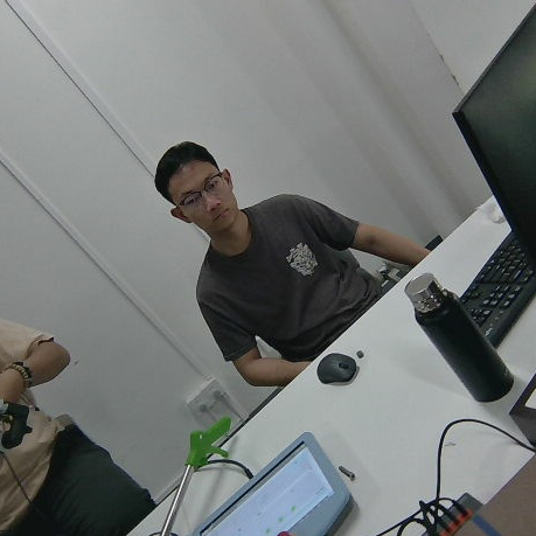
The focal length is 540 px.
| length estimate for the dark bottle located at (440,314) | 23.0 cm |
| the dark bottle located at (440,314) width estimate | 6.2 cm |
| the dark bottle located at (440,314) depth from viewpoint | 77.5 cm |
